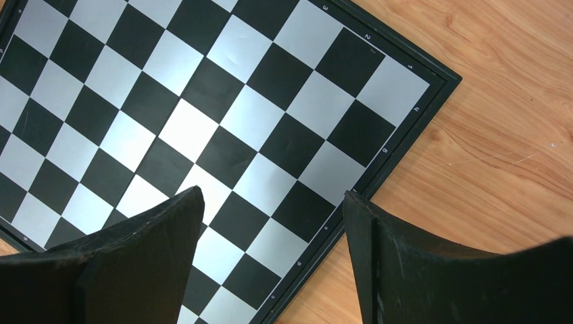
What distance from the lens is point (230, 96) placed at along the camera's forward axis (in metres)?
0.213

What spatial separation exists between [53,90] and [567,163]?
0.396m

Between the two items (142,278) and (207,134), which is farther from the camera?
(207,134)

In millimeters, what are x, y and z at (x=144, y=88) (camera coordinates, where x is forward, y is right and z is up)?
(219, -106, 55)

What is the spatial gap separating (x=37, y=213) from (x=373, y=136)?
0.926 ft

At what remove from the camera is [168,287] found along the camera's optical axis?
10.5 centimetres

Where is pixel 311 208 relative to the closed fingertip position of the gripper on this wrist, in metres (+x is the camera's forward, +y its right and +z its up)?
(0.066, 0.026, -0.018)

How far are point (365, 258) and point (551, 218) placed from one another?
203 mm

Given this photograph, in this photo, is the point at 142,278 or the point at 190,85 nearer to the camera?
the point at 142,278

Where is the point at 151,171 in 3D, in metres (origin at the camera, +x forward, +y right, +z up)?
(0.227, -0.104, -0.009)

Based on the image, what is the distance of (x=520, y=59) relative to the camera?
0.676 ft

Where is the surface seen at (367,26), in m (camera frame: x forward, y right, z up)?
(0.196, 0.057, 0.091)

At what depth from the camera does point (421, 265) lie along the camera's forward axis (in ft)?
0.210

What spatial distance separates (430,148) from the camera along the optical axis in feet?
0.723

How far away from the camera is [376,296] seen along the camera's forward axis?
9.5 cm

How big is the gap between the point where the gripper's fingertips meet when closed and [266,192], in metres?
0.069

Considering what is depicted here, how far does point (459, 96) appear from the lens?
0.702 ft

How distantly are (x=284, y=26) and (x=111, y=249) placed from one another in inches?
7.10

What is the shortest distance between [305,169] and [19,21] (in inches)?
9.91

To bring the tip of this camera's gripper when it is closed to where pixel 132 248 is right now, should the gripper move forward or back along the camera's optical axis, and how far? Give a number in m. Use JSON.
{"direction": "back", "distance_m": 0.068}

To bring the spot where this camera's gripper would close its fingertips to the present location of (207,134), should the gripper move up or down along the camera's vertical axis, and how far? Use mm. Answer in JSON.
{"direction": "up", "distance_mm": 37}

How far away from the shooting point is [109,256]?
0.070 m

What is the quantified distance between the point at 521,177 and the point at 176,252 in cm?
24.4

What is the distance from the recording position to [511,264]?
0.042 meters
